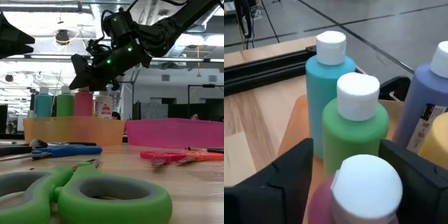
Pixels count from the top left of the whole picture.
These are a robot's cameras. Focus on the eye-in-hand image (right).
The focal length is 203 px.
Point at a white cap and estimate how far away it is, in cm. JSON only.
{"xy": [365, 183], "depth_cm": 7.9}
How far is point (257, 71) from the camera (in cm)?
44.2
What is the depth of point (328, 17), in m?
3.306
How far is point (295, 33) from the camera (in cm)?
278.7
